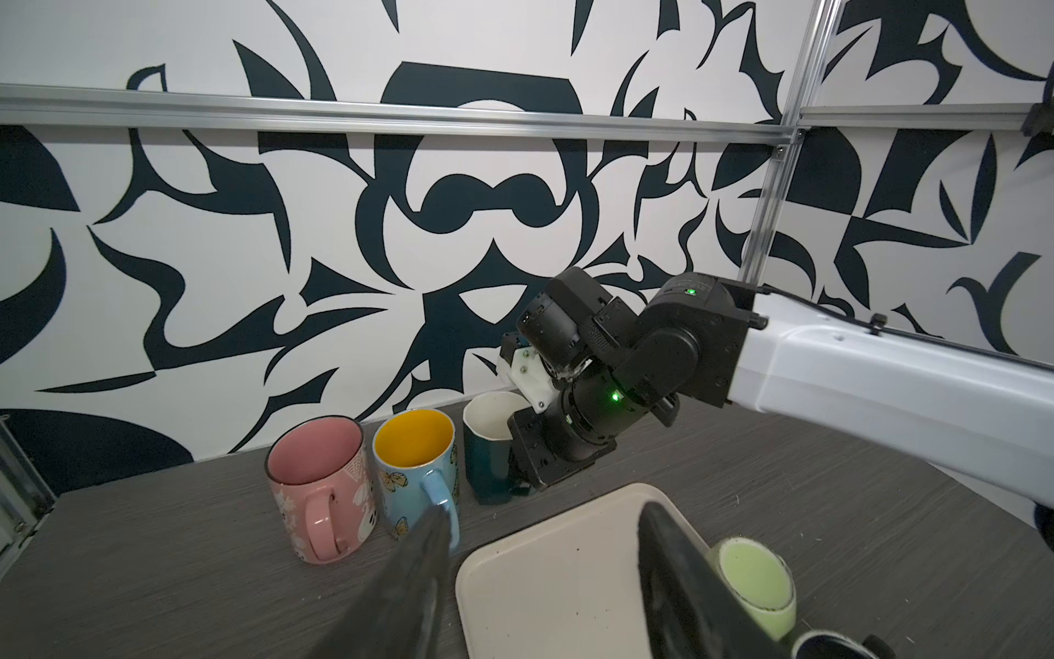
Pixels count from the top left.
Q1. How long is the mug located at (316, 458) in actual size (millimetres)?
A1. 138 mm

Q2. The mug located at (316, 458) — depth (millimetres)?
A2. 400 mm

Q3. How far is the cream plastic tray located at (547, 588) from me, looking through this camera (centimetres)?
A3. 37.8 cm

